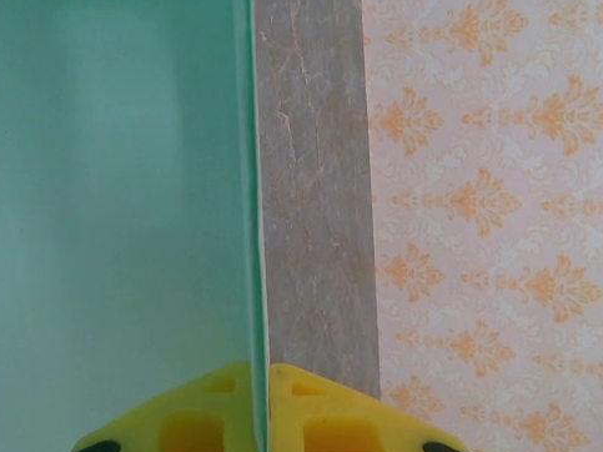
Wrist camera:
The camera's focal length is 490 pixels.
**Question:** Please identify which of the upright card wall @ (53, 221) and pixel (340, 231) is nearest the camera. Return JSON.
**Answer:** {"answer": "upright card wall @ (53, 221)"}

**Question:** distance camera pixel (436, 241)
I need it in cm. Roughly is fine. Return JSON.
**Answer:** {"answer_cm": 46}

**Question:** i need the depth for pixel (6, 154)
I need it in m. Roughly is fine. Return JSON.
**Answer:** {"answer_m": 0.15}

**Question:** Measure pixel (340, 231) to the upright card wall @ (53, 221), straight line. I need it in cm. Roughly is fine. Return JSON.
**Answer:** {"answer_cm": 26}

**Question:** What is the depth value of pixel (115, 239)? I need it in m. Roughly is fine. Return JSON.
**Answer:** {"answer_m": 0.18}

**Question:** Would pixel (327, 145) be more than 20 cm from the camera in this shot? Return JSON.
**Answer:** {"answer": true}

